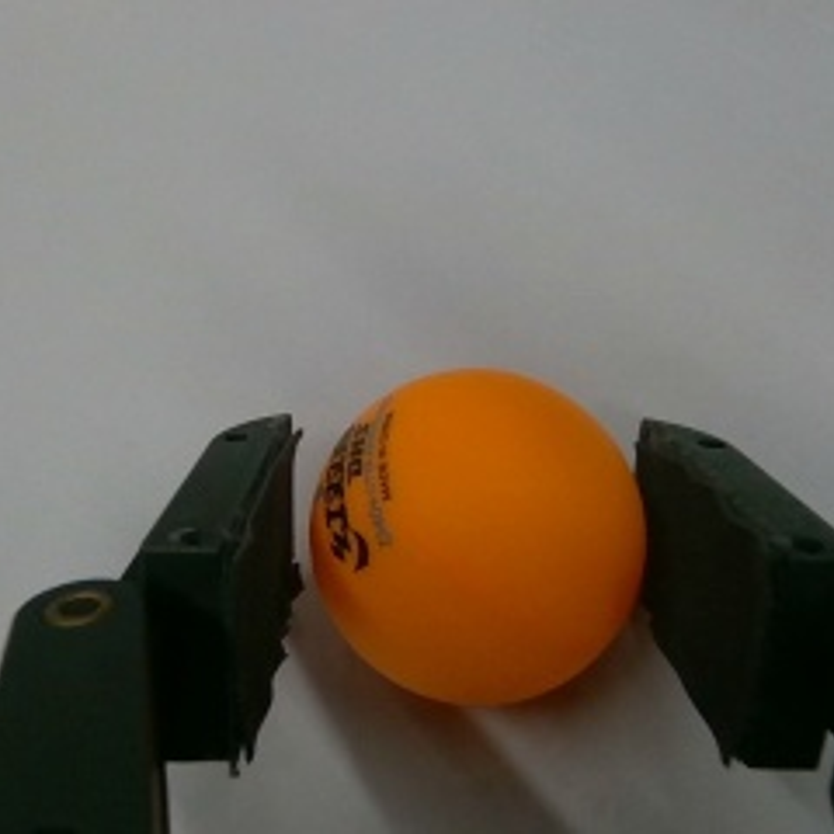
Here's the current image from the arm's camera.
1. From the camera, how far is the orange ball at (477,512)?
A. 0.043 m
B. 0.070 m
B
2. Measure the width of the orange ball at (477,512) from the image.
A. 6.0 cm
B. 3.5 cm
B
